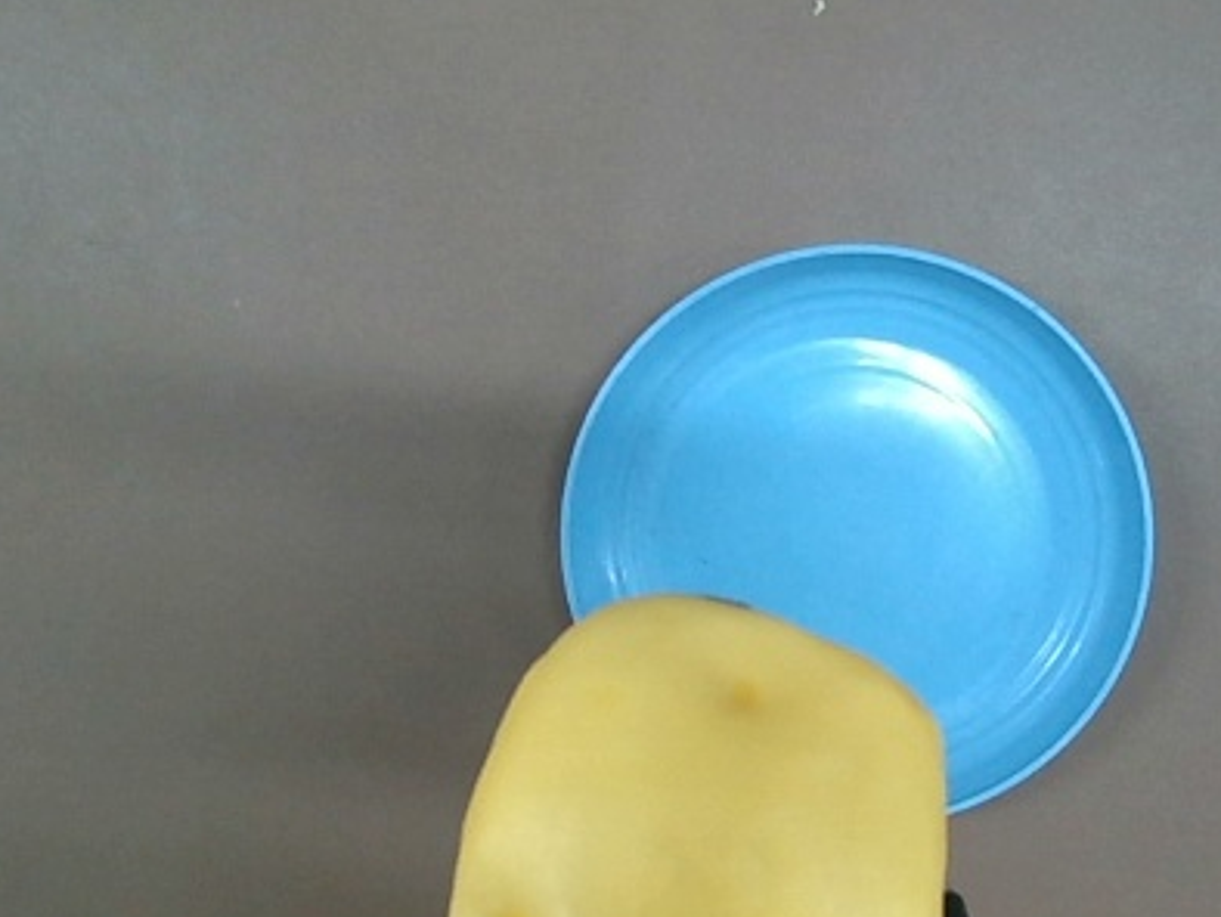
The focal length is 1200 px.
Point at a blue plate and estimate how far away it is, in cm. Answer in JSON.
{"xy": [856, 441], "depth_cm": 41.4}
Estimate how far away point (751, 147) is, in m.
0.407
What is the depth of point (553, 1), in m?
0.405
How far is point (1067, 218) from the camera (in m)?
0.401
